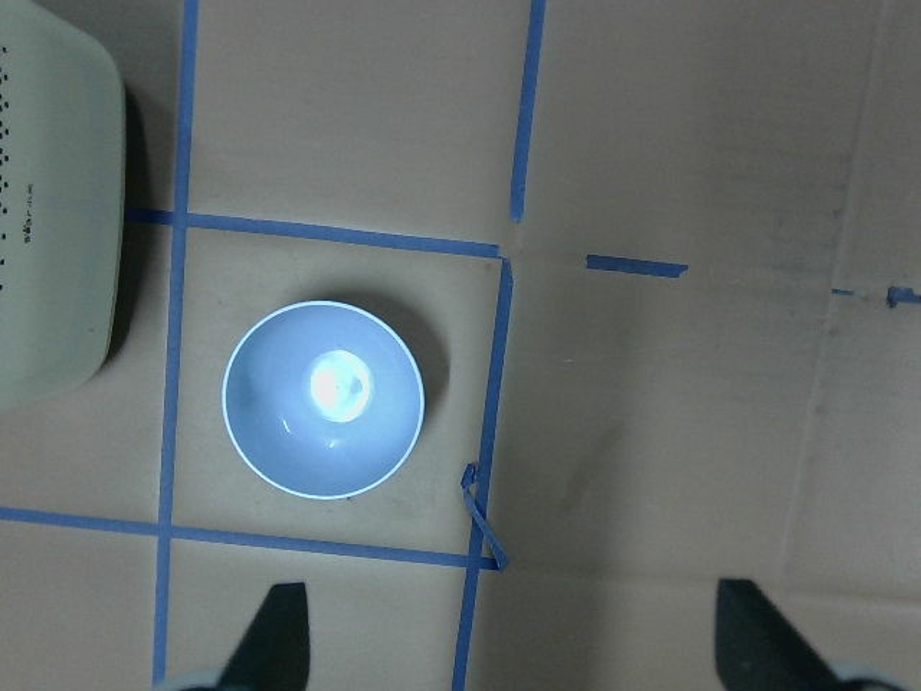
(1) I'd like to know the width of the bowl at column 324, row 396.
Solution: I'd put it at 0.135 meters.
